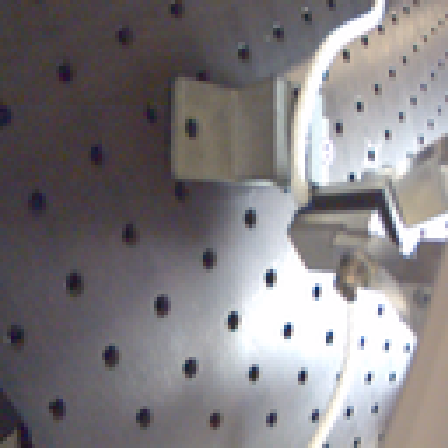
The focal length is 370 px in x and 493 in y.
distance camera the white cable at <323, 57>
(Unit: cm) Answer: 13.4
